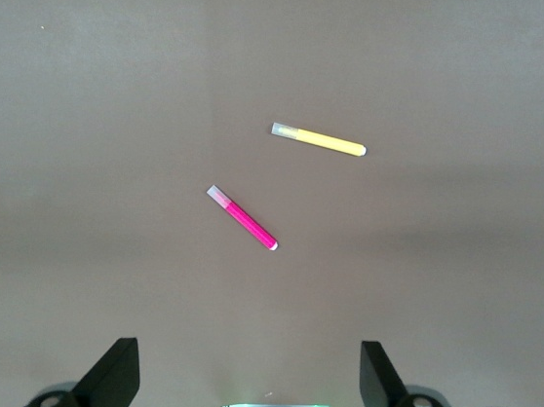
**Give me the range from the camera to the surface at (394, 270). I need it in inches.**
About 22.8 inches from the camera.

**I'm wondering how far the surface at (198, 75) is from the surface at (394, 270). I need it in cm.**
Around 40.4 centimetres, point to point.

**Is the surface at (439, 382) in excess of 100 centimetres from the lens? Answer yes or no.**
No

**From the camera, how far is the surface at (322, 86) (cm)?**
Maybe 50.4 centimetres.

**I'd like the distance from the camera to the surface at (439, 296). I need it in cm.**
Its depth is about 58.9 centimetres.

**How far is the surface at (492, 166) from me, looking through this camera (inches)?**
Maybe 20.7 inches.

